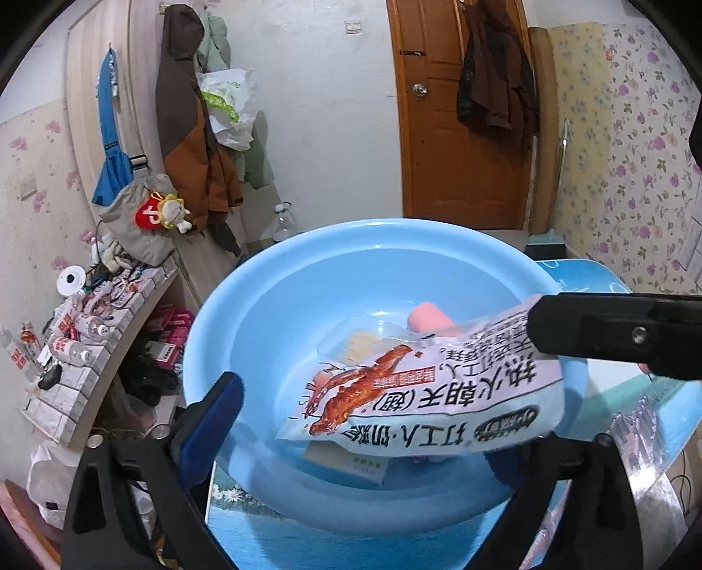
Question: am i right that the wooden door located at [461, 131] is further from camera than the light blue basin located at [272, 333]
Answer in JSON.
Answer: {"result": true}

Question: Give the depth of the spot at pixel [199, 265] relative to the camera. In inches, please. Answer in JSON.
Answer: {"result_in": 39.8}

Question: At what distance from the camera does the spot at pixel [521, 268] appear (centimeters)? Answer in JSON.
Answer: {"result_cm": 17.8}

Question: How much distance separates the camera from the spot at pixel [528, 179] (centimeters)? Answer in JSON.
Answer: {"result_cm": 137.2}

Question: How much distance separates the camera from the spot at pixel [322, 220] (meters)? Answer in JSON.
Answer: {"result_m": 1.579}

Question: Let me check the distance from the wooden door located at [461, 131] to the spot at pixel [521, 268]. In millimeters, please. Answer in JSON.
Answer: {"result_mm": 1478}

